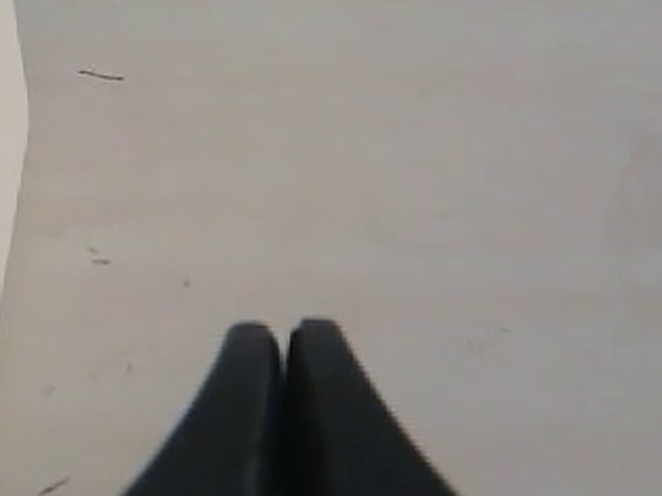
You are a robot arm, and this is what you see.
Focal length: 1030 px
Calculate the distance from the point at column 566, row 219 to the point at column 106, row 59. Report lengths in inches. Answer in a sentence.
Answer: The distance of the point at column 566, row 219 from the point at column 106, row 59 is about 8.9 inches.
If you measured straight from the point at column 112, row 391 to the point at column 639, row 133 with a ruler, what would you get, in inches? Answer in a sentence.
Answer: Taking depth into account, the point at column 112, row 391 and the point at column 639, row 133 are 9.3 inches apart.
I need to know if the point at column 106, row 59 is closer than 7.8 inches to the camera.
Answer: No
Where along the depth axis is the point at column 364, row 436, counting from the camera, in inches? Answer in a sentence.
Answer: The point at column 364, row 436 has a depth from the camera of 3.7 inches.
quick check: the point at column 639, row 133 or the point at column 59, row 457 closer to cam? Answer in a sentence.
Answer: Looking at the point at column 639, row 133 and the point at column 59, row 457, what sits nearer the lens is the point at column 59, row 457.
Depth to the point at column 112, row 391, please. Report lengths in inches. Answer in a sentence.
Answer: From where the picture was taken, the point at column 112, row 391 is about 13.3 inches away.
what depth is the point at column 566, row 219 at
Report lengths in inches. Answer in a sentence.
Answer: Seen from the camera, the point at column 566, row 219 lies at a depth of 15.4 inches.
